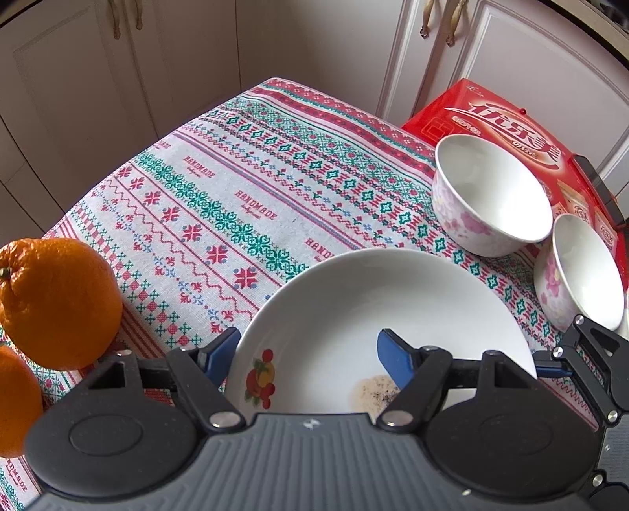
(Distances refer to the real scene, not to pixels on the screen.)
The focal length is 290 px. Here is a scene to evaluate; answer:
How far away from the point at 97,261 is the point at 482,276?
0.27 metres

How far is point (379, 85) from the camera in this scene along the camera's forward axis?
655 millimetres

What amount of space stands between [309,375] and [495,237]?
0.15m

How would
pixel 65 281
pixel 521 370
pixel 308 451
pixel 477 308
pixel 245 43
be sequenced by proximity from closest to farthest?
pixel 308 451 < pixel 521 370 < pixel 65 281 < pixel 477 308 < pixel 245 43

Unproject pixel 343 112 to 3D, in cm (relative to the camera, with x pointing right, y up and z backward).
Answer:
(3.5, 16.6, -28.9)

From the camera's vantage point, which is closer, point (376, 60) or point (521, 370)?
point (521, 370)

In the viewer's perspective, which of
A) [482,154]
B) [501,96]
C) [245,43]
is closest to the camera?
[482,154]

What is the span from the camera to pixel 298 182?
0.23m

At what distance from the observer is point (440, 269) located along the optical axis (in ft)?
0.53

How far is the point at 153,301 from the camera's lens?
17.4cm

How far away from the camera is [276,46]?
0.72 m

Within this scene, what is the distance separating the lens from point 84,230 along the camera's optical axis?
19.3 cm

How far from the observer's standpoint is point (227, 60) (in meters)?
0.79

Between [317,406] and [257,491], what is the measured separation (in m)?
0.11

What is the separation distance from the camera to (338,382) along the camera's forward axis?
15.1 centimetres

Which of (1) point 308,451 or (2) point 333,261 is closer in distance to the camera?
(1) point 308,451

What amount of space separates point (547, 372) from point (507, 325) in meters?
0.05

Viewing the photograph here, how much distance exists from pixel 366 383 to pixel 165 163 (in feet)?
0.80

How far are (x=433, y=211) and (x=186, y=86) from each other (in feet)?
2.88

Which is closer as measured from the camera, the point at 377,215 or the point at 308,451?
the point at 308,451

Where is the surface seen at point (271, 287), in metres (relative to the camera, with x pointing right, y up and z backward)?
(-0.026, -0.015, -0.187)

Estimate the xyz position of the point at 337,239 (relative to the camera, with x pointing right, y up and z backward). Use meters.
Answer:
(0.018, 0.018, -0.210)

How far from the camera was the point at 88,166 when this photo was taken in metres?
0.61
